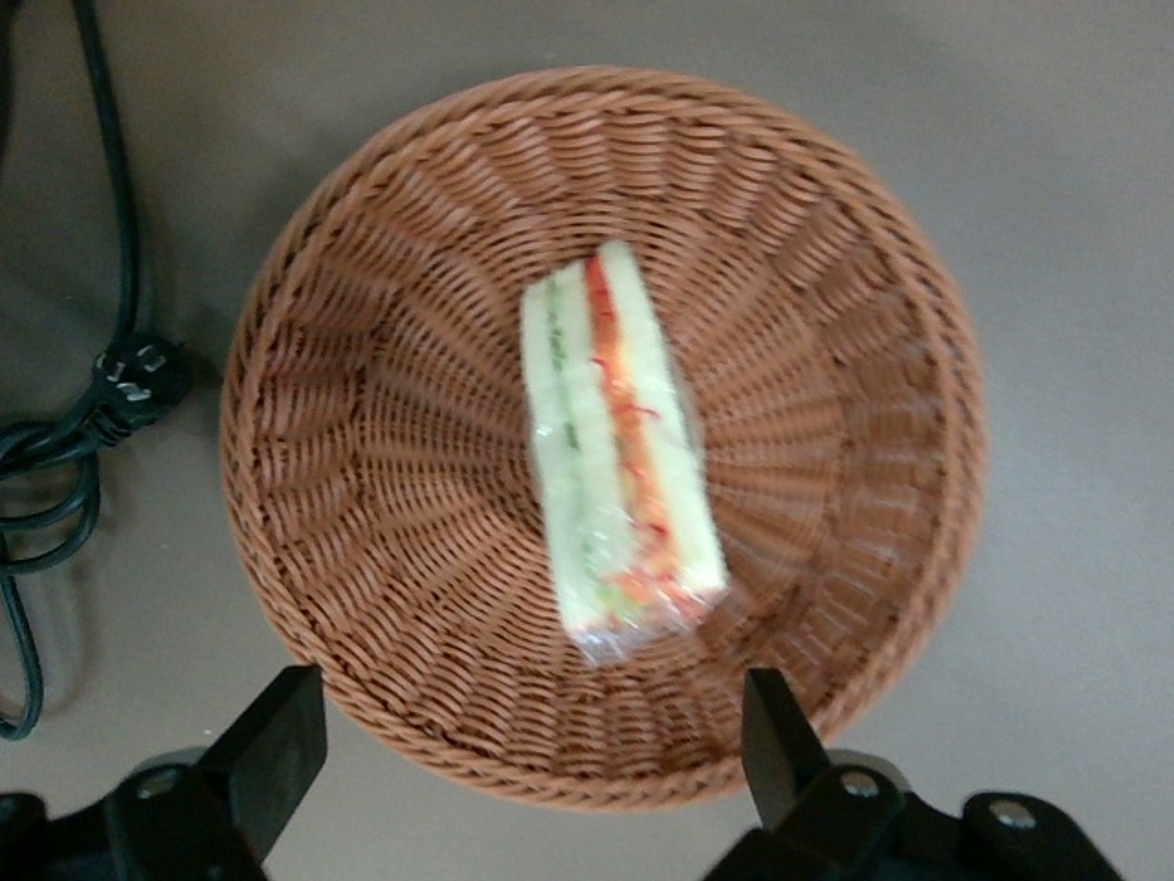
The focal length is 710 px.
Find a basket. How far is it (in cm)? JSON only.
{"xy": [386, 296], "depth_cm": 30.1}
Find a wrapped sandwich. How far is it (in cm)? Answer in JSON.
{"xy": [619, 450], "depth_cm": 22.8}
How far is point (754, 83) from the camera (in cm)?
29.5
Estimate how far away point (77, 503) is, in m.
0.329
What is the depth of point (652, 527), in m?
0.213
